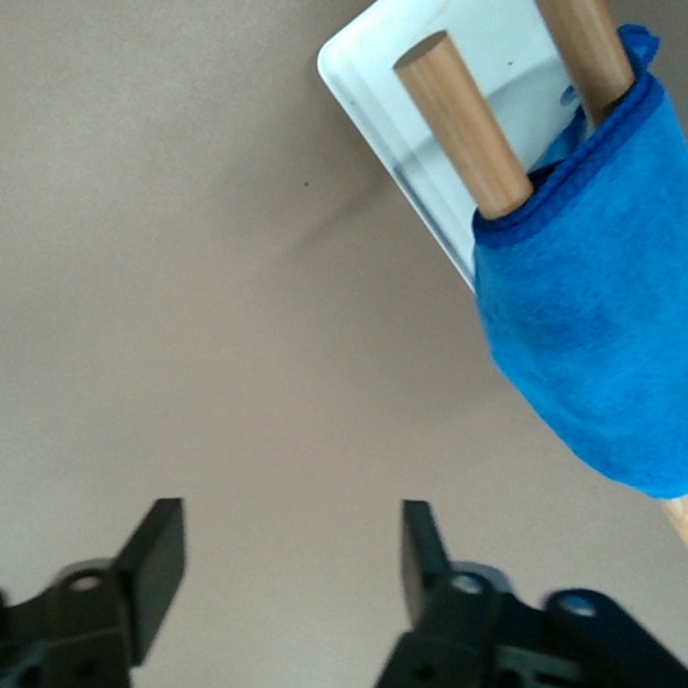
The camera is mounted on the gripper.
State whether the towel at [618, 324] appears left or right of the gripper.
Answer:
Right
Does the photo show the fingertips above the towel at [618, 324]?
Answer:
No
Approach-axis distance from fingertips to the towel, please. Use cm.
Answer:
2.2cm
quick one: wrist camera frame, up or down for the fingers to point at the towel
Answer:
Up
